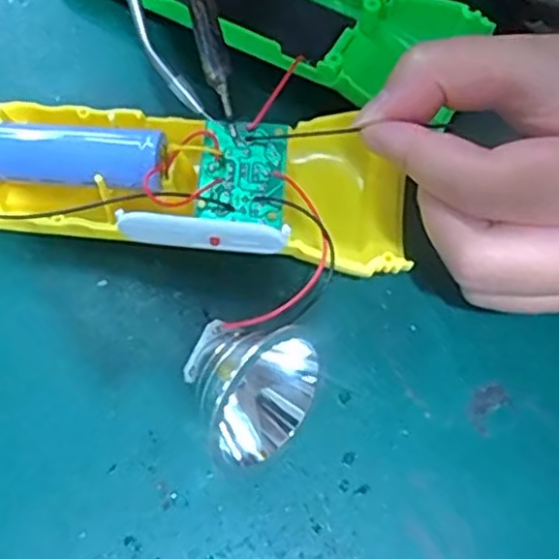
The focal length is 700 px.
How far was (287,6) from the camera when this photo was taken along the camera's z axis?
0.28 metres

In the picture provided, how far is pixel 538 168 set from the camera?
0.17m

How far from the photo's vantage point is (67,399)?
21.0cm

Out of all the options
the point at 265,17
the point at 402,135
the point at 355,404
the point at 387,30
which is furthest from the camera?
the point at 265,17

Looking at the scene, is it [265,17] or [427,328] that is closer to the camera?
[427,328]

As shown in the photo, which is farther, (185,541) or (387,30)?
(387,30)

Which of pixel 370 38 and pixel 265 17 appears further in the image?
pixel 265 17

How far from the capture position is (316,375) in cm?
21.7

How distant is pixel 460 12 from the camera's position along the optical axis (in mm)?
240

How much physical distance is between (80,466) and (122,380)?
0.088 ft

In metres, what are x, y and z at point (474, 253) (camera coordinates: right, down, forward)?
(0.050, -0.007, 0.182)

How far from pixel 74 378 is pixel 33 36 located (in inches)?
5.21

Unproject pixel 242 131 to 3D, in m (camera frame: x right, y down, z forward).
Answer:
(-0.011, -0.046, 0.213)

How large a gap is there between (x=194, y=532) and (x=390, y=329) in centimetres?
8.4

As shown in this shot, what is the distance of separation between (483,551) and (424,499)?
0.067ft

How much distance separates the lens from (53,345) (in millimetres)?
216

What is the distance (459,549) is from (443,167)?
0.11 meters

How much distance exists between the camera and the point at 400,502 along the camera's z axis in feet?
0.68

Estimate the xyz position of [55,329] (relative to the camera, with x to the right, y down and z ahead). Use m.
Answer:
(-0.070, 0.016, 0.217)

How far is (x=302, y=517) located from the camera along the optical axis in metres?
0.20

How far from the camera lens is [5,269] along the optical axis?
0.732 feet

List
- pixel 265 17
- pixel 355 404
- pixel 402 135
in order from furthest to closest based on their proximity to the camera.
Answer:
pixel 265 17 → pixel 355 404 → pixel 402 135

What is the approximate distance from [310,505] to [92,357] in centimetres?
7.8
